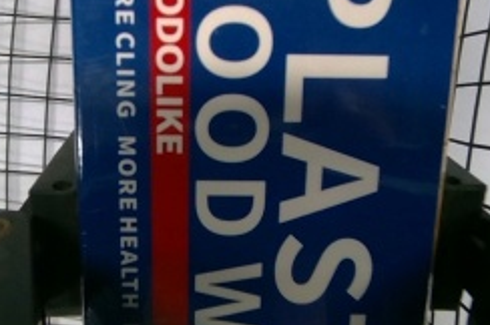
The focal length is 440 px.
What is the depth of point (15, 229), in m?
0.064
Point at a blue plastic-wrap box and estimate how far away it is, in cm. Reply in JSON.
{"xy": [268, 101], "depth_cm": 5.1}
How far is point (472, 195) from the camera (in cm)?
6.8
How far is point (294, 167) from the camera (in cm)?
5.3
